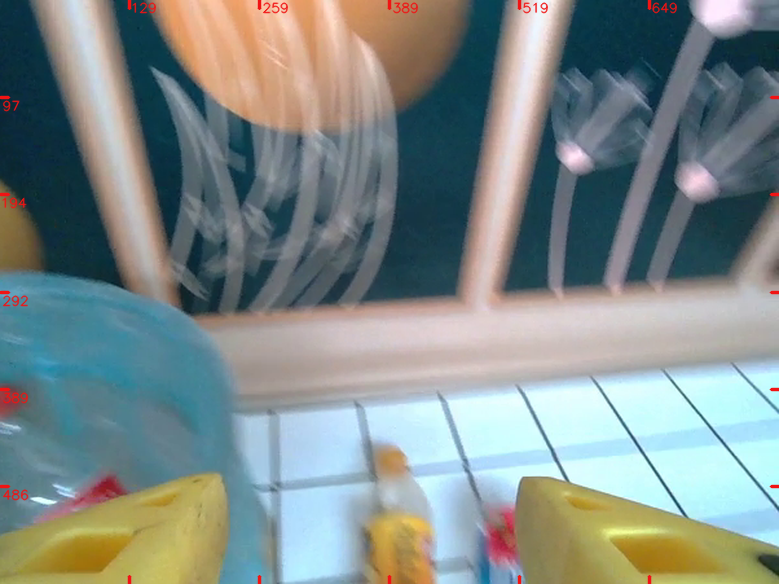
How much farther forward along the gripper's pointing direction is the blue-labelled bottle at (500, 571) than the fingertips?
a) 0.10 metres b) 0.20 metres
b) 0.20 metres
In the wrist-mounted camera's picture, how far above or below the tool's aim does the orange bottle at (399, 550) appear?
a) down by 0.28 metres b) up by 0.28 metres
a) down by 0.28 metres
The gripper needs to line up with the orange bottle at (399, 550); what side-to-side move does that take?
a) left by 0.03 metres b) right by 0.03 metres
b) right by 0.03 metres
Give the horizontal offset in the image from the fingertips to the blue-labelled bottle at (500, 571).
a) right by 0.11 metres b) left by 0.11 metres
a) right by 0.11 metres
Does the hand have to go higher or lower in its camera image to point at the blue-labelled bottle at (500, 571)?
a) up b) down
b) down
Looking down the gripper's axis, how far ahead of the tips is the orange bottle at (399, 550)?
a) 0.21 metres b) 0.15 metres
a) 0.21 metres
